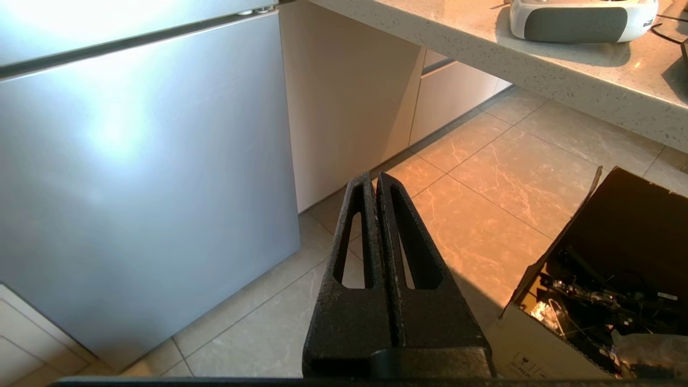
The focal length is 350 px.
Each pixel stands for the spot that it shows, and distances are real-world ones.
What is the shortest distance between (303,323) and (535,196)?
3.384 ft

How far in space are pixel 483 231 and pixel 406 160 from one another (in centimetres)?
45.6

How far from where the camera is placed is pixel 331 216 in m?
1.281

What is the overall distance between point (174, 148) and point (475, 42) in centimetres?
55.2

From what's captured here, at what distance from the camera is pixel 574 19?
39.7 cm

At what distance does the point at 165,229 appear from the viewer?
75.0cm

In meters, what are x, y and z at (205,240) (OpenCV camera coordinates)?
(-0.341, 0.117, 0.849)

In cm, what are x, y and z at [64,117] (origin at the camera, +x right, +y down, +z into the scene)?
(-42.0, -11.2, 51.9)

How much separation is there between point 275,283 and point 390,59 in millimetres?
788

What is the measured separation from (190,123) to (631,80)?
2.196ft

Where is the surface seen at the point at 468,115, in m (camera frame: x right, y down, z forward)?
(0.637, -0.397, 1.782)

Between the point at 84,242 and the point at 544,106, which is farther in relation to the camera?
the point at 544,106

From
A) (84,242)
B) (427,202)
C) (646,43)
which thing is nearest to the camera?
(646,43)

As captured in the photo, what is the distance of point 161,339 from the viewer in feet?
3.093

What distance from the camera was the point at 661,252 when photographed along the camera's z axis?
954mm

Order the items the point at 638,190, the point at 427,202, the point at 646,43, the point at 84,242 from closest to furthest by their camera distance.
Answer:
the point at 646,43 < the point at 84,242 < the point at 638,190 < the point at 427,202

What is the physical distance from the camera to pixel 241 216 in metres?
0.888

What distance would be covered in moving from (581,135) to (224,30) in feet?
5.693

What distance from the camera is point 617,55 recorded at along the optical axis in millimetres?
411

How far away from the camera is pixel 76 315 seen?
2.351 feet

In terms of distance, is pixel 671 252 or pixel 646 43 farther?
pixel 671 252

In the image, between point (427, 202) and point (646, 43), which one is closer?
point (646, 43)

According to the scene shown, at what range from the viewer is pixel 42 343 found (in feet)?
2.610
